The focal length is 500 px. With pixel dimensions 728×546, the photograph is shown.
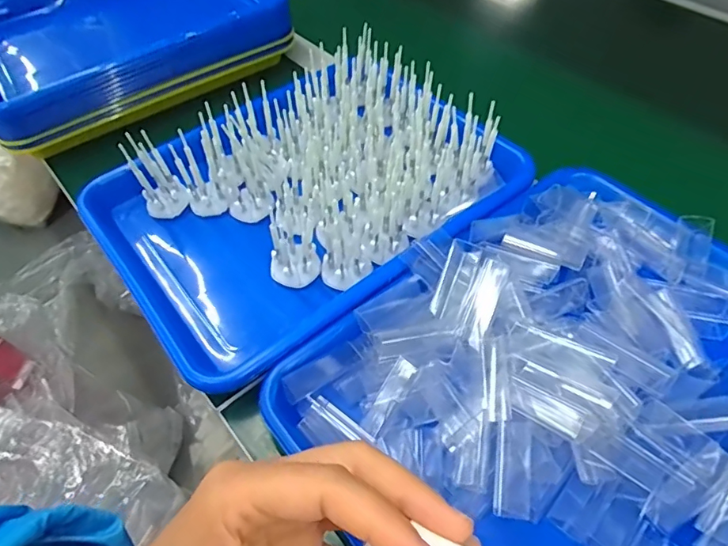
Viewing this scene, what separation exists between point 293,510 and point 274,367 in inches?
6.14

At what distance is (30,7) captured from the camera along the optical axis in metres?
0.528

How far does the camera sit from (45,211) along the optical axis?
44.36 inches

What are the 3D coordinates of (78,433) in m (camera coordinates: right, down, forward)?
(-0.412, 0.232, 0.686)

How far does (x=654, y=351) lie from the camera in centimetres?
33.6

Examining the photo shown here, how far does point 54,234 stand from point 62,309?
285mm

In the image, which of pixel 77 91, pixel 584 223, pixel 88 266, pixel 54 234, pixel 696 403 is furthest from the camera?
pixel 54 234

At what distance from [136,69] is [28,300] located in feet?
1.507

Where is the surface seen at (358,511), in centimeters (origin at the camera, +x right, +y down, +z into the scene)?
(-0.2, 8.0, 16.6)

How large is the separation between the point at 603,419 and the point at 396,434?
0.120 m

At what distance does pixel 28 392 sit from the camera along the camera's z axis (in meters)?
0.718

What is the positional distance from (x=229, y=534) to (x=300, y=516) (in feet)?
0.088

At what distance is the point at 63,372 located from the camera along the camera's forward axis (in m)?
0.750

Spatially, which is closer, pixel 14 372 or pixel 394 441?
pixel 394 441

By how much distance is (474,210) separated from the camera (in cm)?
40.0

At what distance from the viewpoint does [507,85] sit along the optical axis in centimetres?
165.8

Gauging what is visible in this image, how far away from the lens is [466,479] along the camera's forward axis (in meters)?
0.288

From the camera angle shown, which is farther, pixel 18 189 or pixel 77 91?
pixel 18 189

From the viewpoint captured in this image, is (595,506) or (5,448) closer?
(595,506)

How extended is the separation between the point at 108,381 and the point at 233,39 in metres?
0.840

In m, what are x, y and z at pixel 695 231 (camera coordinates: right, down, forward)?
(0.237, -0.030, 0.379)

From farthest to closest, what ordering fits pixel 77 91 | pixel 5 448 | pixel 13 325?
pixel 13 325, pixel 5 448, pixel 77 91

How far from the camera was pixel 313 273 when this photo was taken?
0.384 m
